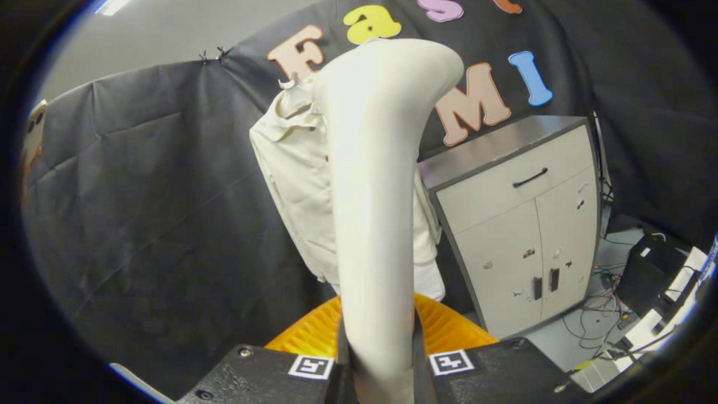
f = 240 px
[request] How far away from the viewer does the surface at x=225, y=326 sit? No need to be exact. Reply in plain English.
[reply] The surface at x=225, y=326 sits about 59 cm away.
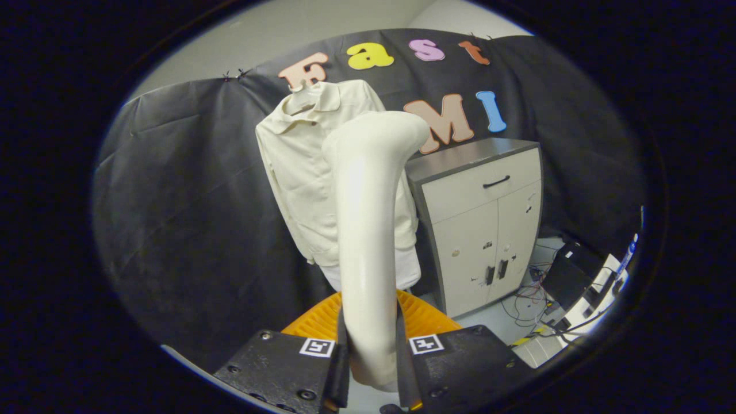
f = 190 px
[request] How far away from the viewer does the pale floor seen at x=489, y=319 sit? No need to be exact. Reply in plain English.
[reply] The pale floor seen at x=489, y=319 sits about 78 cm away.
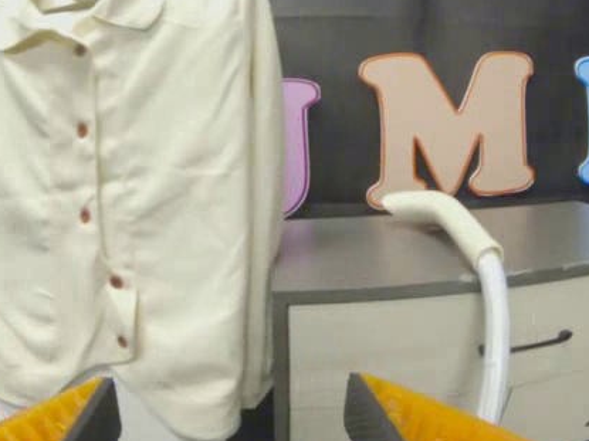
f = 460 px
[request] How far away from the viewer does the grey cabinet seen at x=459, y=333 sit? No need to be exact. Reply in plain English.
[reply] The grey cabinet seen at x=459, y=333 sits about 46 cm away.
